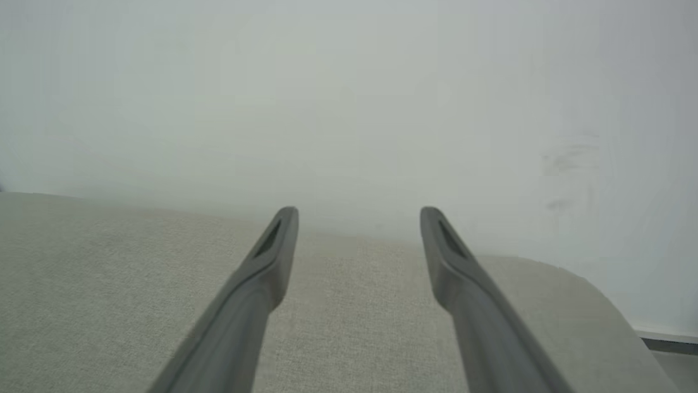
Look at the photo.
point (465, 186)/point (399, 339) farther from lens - point (465, 186)
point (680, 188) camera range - 0.550 metres
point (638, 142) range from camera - 0.530 metres
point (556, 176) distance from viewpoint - 0.579 metres
